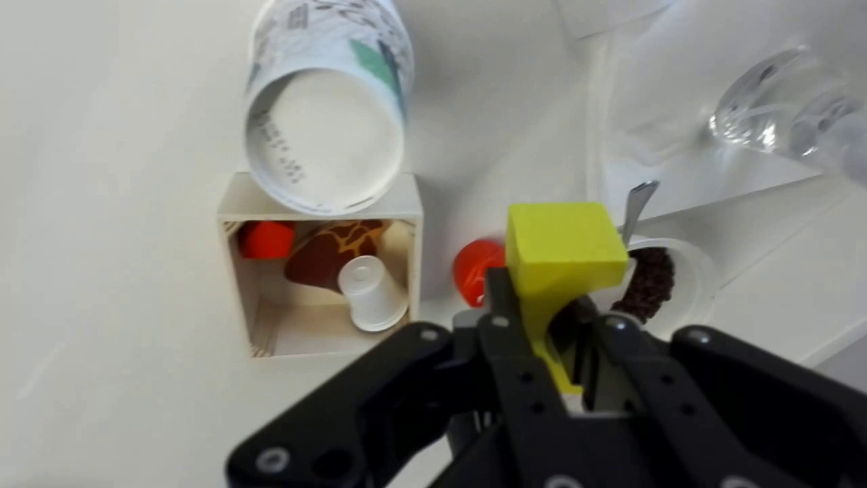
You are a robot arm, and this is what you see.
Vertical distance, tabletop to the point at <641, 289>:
0.9 inches.
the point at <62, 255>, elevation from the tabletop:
0.0 inches.
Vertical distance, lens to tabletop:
13.5 inches.
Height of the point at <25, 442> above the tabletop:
0.0 inches.
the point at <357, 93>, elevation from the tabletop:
6.4 inches.
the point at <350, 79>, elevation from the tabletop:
6.4 inches.
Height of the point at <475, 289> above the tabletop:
1.8 inches.
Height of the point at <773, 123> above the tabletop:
2.0 inches.
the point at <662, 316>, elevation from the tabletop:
1.1 inches.
